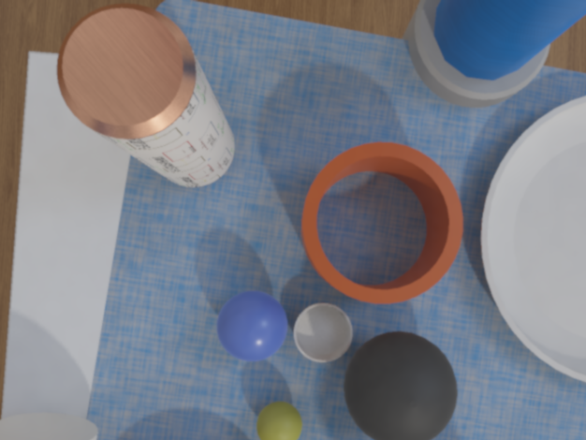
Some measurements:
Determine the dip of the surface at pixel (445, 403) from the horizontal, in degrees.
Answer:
36
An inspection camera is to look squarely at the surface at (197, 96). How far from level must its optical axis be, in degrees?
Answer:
0
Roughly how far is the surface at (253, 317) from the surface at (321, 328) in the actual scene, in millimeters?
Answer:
57
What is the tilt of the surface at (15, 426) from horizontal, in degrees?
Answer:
90
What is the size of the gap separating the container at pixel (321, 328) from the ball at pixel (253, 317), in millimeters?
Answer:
5
